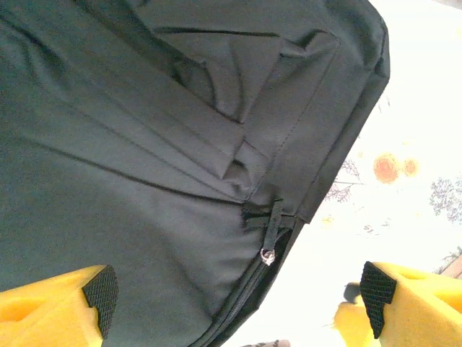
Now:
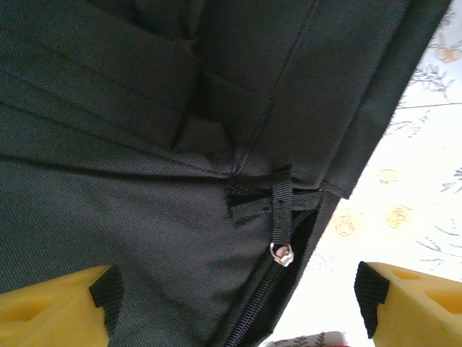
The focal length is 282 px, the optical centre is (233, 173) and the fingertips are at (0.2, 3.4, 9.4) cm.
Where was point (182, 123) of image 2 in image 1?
[230, 167]
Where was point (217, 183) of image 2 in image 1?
[237, 205]
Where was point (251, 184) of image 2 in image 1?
[257, 208]
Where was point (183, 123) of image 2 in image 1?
[230, 166]
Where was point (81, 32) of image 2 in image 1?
[190, 110]
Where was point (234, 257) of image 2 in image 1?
[236, 257]
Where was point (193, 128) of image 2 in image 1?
[234, 170]
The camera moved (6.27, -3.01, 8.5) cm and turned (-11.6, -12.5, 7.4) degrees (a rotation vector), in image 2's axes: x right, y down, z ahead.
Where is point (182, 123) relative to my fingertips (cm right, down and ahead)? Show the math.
Match in image 1: (230, 167)
Lens distortion: small
Without the rotation = (230, 167) rotated by (11.6, 12.5, -7.4) degrees = (289, 104)
Shift in x = 289 - 182 = 107 px
Pixels from centre = 289 - 233 = 56 px
Depth = (focal length × move right - pixels from centre × move ahead) / shift = (282 × 6.27 - 56 × 8.5) / 107 = (1768.14 - 476) / 107 = 1292.14 / 107 = 12.1 cm
Right of the camera = (x - centre x) × depth / focal length = (182 - 233) × 12.1 / 282 = -2.2 cm
Down from the camera = (y - centre y) × depth / focal length = (123 - 173) × 12.1 / 282 = -2.1 cm
Offset = (right, down, depth) - fingertips = (-2.2, -2.1, 12.1) - (0.2, 3.4, 9.4) = (-2.4, -5.5, 2.7) cm
Between the fingers? no
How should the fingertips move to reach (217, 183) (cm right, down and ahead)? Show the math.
Match in image 1: (237, 205)
Lens distortion: small
Without the rotation = (237, 205) rotated by (11.6, 12.5, -7.4) degrees = (300, 143)
Shift in x = 300 - 217 = 83 px
Pixels from centre = 300 - 233 = 67 px
Depth = (focal length × move right - pixels from centre × move ahead) / shift = (282 × 6.27 - 67 × 8.5) / 83 = (1768.14 - 569.5) / 83 = 1198.64 / 83 = 14.4 cm
Right of the camera = (x - centre x) × depth / focal length = (217 - 233) × 14.4 / 282 = -0.8 cm
Down from the camera = (y - centre y) × depth / focal length = (183 - 173) × 14.4 / 282 = 0.5 cm
Offset = (right, down, depth) - fingertips = (-0.8, 0.5, 14.4) - (0.2, 3.4, 9.4) = (-1.0, -2.9, 5.0) cm
Between the fingers? no
